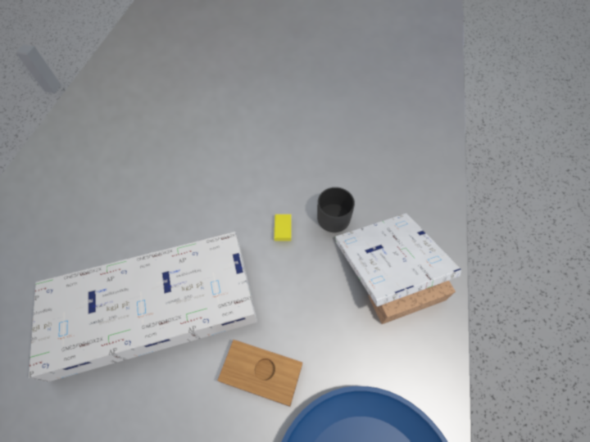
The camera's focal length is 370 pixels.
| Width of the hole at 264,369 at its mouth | 2.2 centimeters |
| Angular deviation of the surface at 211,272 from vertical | 90 deg |
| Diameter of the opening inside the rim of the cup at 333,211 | 4.2 centimeters |
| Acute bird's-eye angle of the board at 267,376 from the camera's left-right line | 17 deg |
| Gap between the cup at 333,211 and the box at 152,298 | 10.5 centimeters |
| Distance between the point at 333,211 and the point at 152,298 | 24.5 centimeters |
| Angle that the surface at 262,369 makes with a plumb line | 90 deg |
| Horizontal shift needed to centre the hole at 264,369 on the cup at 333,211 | 20.6 centimeters |
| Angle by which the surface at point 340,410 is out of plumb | 63 deg |
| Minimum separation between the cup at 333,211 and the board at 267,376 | 16.4 centimeters |
